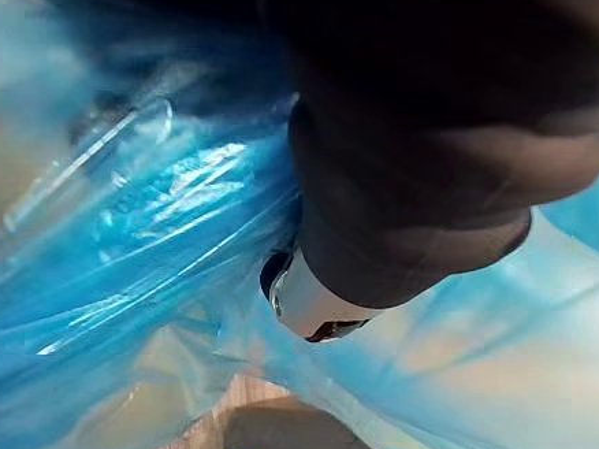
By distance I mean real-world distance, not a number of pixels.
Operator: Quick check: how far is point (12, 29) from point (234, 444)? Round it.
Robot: About 75 centimeters, straight-line.
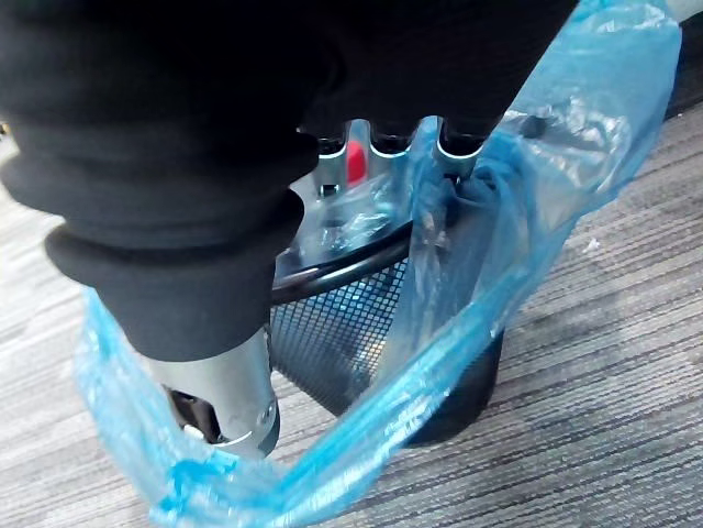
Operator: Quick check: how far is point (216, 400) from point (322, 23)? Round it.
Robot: About 10 centimeters, straight-line.
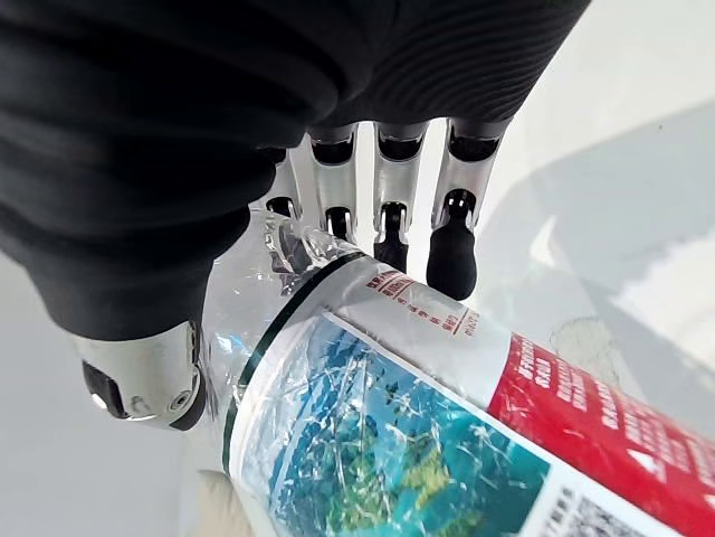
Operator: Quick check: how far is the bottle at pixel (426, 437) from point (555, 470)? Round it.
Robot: About 3 centimeters, straight-line.
